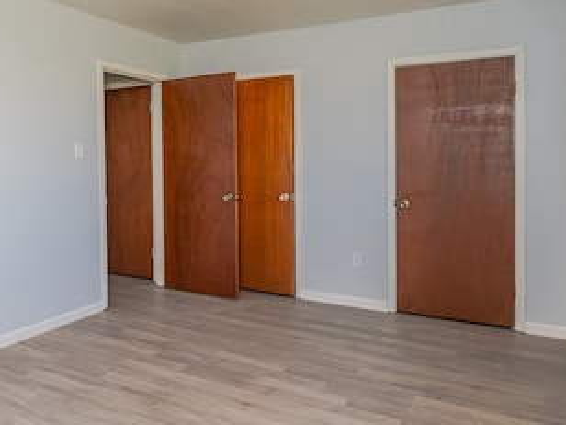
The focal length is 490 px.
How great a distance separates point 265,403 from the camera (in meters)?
2.52

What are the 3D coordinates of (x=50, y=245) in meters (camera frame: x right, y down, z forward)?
(-1.69, 0.24, 3.38)

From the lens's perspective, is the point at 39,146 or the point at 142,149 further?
the point at 142,149

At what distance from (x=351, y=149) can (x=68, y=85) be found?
2.28m

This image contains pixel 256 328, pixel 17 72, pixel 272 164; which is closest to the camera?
pixel 17 72

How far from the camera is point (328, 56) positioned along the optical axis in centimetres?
416

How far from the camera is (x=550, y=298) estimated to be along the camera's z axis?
12.3 ft

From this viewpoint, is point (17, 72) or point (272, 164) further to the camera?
point (272, 164)

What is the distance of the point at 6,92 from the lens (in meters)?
2.96

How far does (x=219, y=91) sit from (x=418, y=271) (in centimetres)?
217

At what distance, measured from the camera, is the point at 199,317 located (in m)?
3.83

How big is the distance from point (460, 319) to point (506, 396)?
1214mm

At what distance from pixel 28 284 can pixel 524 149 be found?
11.6 feet

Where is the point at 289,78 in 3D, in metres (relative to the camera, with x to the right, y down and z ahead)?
(0.03, -1.18, 4.29)

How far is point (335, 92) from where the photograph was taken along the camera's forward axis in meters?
4.15

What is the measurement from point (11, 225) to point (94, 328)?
95 cm

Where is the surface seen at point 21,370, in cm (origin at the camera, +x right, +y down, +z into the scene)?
(-152, 91, 271)

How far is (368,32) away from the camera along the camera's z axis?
4.02 meters

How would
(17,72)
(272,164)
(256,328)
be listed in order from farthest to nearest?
(272,164) > (256,328) > (17,72)

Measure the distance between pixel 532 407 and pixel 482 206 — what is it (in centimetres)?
154

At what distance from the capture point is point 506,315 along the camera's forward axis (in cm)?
385

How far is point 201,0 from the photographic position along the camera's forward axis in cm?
337

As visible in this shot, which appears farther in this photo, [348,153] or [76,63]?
[348,153]
